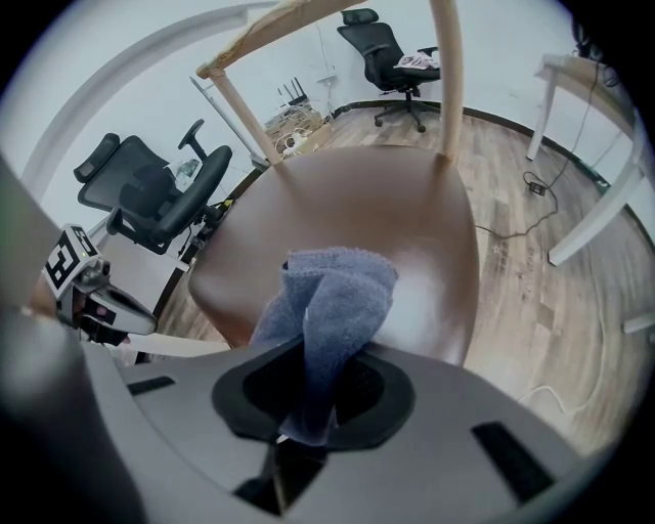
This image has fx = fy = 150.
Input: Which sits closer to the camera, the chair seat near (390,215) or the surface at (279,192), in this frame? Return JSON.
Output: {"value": "chair seat near (390,215)"}
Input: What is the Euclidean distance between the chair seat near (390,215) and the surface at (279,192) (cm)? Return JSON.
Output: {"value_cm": 17.9}
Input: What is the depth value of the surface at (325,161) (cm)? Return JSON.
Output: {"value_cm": 23.8}
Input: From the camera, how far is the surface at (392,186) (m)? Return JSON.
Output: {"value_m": 0.162}
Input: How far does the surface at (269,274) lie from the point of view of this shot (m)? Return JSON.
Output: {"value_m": 0.170}
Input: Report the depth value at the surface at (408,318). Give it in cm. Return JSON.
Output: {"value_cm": 10.3}
